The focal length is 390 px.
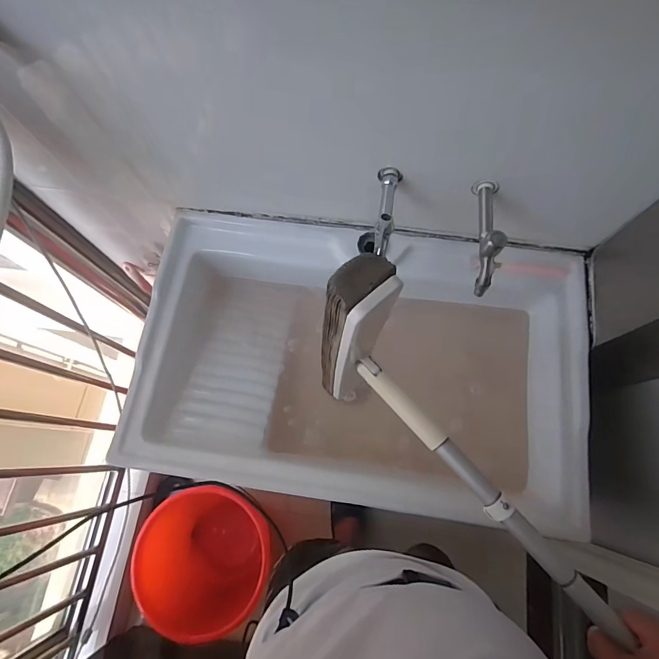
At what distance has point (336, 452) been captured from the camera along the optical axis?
78.4cm

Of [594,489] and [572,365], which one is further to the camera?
[594,489]

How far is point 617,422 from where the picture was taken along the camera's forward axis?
0.870m

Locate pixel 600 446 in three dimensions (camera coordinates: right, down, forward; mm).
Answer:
(617, 267, 892)

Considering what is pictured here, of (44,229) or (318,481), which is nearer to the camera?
(318,481)

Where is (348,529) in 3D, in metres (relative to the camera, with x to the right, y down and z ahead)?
(0.062, 0.668, 1.314)

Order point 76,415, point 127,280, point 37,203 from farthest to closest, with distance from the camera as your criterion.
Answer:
point 127,280 > point 76,415 > point 37,203

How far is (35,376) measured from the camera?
92.3cm

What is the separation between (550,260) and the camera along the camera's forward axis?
77.8 centimetres

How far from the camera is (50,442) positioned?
1.036m

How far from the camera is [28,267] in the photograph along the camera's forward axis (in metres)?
1.334

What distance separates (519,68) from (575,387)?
1.953 ft

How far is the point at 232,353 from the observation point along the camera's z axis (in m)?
0.852

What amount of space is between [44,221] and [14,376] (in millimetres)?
364

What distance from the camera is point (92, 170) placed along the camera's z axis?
93.7 cm

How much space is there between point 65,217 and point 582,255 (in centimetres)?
118.0

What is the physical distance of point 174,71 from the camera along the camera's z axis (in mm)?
874

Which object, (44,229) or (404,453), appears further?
(44,229)

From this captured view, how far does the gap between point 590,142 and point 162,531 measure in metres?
1.357

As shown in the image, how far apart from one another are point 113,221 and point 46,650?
3.919 ft

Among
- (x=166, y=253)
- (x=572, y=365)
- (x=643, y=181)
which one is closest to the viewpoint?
(x=643, y=181)

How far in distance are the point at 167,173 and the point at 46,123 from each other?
10.70 inches

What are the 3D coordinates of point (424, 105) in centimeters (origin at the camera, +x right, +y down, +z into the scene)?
(21.9, -51.6, 90.2)
